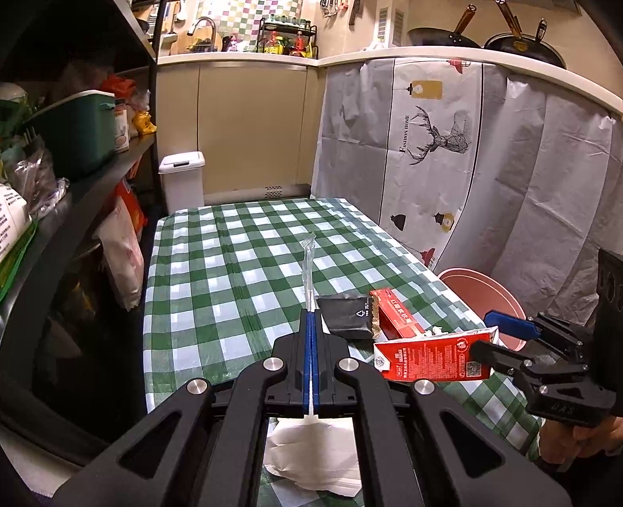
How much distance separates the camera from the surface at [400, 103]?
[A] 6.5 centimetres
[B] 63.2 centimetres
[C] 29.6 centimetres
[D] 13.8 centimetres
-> B
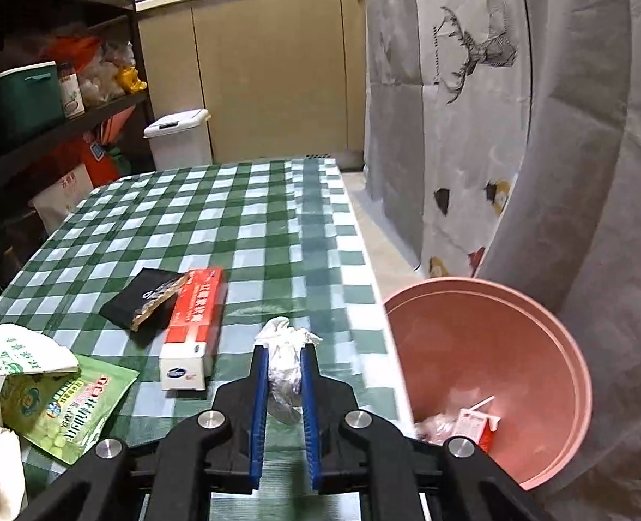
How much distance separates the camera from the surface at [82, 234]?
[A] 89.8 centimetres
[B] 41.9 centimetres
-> B
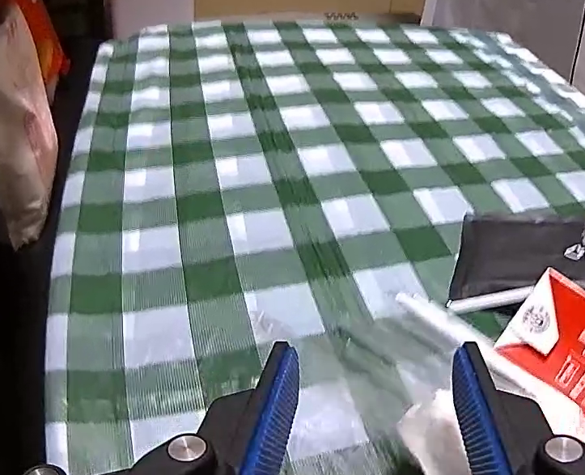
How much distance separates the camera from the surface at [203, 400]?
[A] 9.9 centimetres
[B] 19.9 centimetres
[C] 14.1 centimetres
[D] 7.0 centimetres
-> B
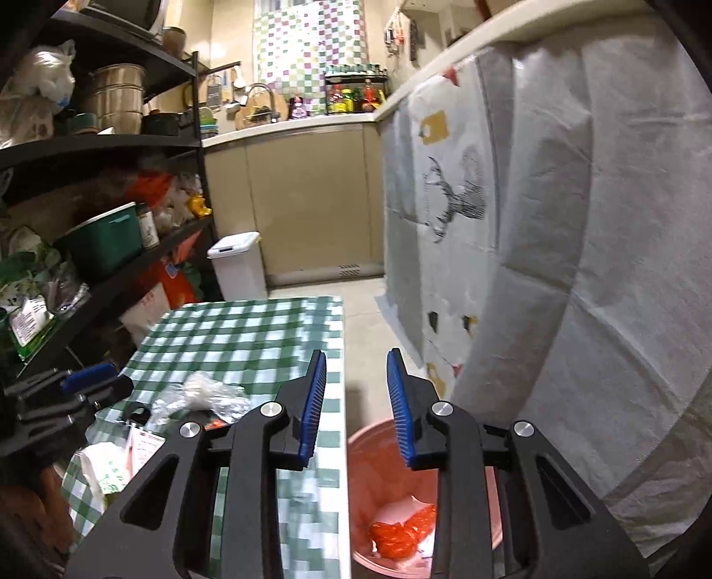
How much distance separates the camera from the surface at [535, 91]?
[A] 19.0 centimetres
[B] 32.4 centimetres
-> A
